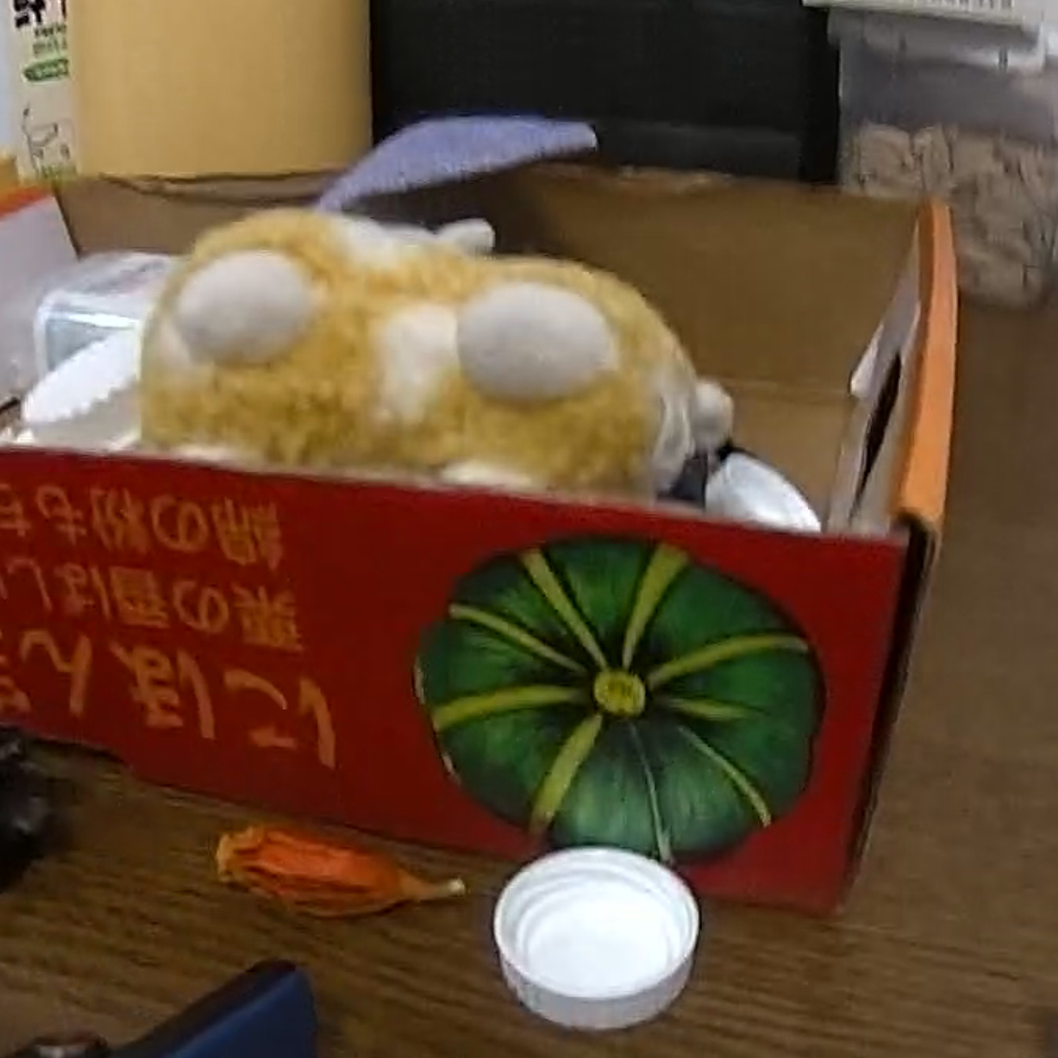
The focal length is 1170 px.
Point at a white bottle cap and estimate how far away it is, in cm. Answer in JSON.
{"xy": [599, 936], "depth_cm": 16.8}
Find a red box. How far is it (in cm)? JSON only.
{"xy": [260, 652], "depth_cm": 17.2}
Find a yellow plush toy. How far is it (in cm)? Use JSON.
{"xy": [416, 371], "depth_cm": 17.9}
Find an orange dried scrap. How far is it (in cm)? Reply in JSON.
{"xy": [322, 871], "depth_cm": 17.4}
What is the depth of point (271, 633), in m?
0.169
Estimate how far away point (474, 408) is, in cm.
17.8
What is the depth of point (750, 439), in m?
0.335
